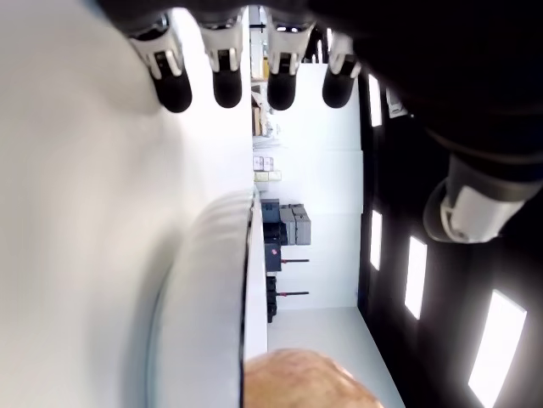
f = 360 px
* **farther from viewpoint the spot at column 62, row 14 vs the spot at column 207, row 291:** the spot at column 207, row 291
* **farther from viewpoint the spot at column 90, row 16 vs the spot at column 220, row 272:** the spot at column 220, row 272
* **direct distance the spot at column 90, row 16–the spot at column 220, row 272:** 3.1 inches
